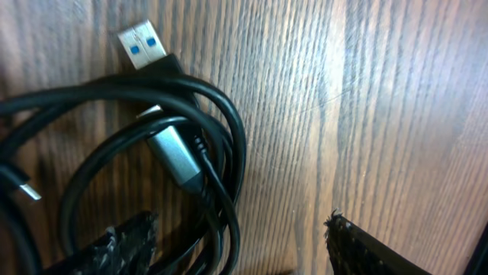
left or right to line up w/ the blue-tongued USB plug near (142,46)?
left

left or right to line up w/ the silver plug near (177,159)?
left

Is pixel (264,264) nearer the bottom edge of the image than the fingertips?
yes

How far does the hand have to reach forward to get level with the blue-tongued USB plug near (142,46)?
around 1.8 centimeters

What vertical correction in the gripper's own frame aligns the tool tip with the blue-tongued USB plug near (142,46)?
6.3 centimeters up

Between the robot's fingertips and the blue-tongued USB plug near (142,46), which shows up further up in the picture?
the blue-tongued USB plug near (142,46)

